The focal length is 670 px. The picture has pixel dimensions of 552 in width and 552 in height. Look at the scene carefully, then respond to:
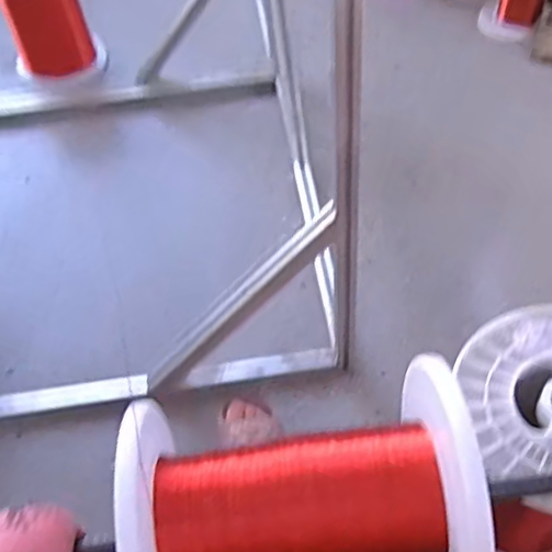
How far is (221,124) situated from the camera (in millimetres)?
1585

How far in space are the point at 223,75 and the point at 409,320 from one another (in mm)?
782

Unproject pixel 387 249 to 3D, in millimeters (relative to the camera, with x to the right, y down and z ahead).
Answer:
(214, -42, 1292)

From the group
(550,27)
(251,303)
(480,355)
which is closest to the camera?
(480,355)

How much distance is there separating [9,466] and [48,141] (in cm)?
77.7

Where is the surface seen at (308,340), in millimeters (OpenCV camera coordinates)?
(60, 120, 1193)

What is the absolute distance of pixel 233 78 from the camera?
1655 millimetres

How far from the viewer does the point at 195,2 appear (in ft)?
5.130

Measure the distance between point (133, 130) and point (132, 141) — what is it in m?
0.032

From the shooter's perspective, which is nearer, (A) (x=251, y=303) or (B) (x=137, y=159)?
(A) (x=251, y=303)

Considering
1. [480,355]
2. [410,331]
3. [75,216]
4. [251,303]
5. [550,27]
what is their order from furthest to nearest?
[550,27] → [75,216] → [410,331] → [251,303] → [480,355]

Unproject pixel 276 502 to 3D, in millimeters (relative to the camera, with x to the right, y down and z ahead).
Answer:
(0, 157, 443)

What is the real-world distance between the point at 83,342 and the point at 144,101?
25.65 inches

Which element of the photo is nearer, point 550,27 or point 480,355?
point 480,355

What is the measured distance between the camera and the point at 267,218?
1.402m

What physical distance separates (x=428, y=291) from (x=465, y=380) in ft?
2.204

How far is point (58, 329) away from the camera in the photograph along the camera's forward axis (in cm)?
127.0

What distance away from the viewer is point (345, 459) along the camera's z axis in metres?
0.458

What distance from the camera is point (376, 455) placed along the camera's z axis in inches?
18.10

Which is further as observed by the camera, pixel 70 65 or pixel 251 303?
pixel 70 65

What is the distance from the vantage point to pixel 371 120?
1.537 meters

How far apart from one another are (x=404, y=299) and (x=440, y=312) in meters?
0.070

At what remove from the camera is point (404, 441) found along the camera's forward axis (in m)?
0.470
